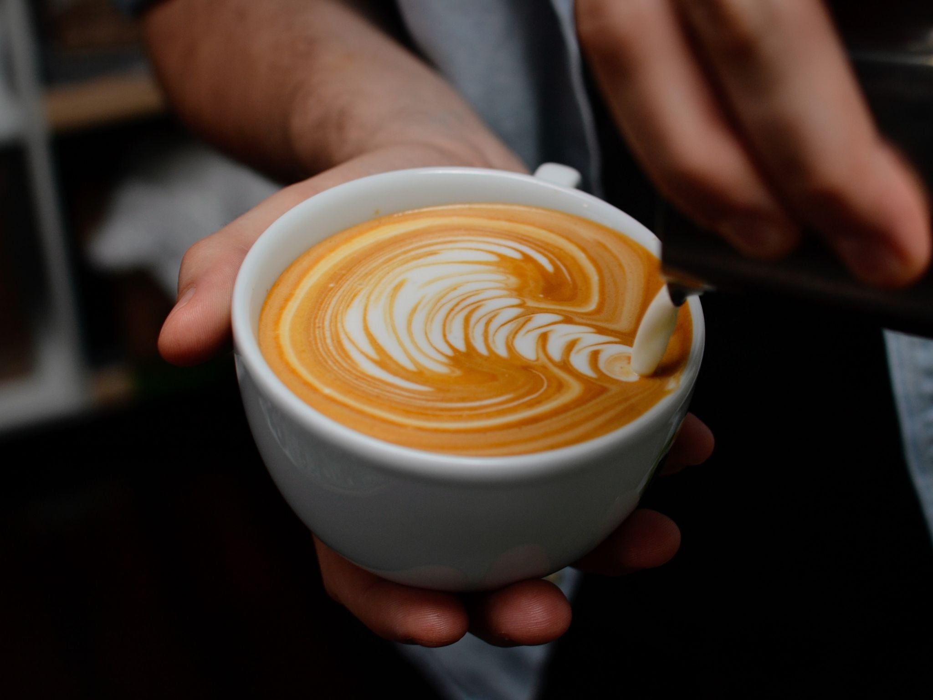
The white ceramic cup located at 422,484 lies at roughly 25.7 cm from the camera.
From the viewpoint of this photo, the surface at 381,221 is 34.6 cm away.
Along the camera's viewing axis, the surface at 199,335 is 30.5 cm out.
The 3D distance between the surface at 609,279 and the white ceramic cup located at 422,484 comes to 9.8 cm.
